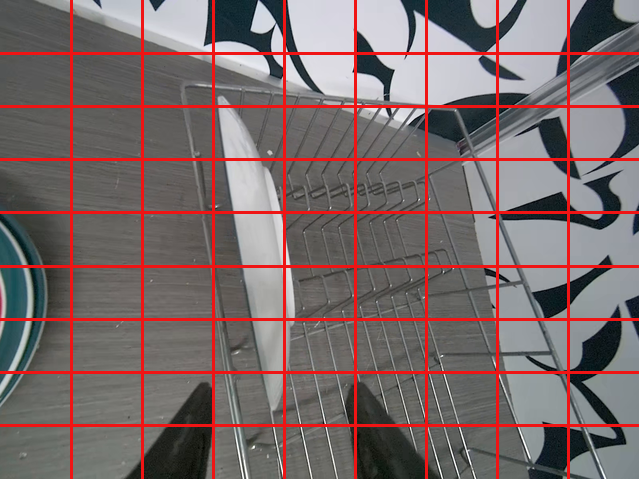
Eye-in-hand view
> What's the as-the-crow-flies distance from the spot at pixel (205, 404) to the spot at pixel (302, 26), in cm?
42.1 centimeters
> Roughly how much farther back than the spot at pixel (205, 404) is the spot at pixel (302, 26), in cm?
28.1 centimeters
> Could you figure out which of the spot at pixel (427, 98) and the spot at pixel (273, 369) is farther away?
the spot at pixel (427, 98)
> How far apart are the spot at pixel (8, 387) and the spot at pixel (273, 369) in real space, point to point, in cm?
19.8 centimeters
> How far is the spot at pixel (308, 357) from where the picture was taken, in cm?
29.8 centimeters
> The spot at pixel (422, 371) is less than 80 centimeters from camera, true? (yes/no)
yes
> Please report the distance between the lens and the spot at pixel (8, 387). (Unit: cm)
15.5 centimeters
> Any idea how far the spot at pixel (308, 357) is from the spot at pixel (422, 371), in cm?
17.0 centimeters
